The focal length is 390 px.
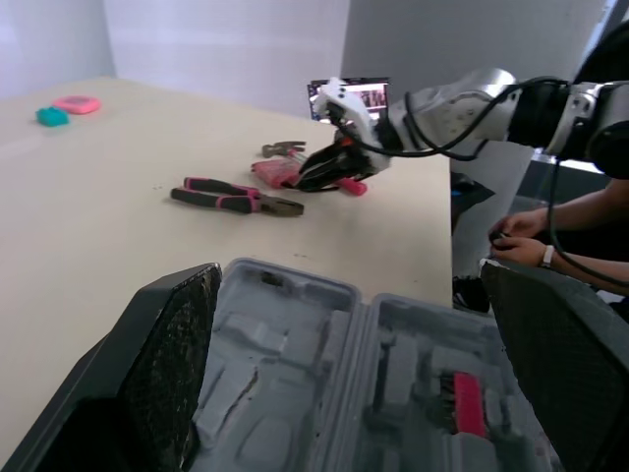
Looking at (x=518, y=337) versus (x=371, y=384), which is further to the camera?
(x=371, y=384)

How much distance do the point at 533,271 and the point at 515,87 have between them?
1.102 feet

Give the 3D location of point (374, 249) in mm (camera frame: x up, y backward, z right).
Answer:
(-14, -391, 57)

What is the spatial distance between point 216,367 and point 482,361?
0.182 m

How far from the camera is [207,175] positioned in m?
0.486

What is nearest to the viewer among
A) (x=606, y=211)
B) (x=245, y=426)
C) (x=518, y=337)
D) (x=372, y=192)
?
(x=518, y=337)

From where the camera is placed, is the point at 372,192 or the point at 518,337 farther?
the point at 372,192

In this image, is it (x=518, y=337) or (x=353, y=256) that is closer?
(x=518, y=337)

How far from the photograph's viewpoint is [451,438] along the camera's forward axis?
0.726ft

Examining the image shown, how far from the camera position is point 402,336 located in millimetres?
283

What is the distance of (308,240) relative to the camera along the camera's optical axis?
0.389 m

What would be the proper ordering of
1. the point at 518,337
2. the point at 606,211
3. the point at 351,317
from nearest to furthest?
the point at 518,337 → the point at 351,317 → the point at 606,211

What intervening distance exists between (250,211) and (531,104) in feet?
0.958

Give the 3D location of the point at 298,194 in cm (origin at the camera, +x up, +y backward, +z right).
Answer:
(5.0, -47.2, -2.5)

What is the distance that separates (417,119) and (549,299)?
0.352 meters

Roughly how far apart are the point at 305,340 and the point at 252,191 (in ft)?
0.730

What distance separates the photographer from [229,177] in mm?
487

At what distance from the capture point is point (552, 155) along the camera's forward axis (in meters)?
0.359

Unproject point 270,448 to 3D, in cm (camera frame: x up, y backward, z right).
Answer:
(-11.4, -20.5, -2.6)

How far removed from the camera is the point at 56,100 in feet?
2.130

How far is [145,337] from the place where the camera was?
6.3 centimetres

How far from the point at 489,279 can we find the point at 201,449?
0.579 ft

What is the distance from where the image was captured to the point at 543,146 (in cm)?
35.8
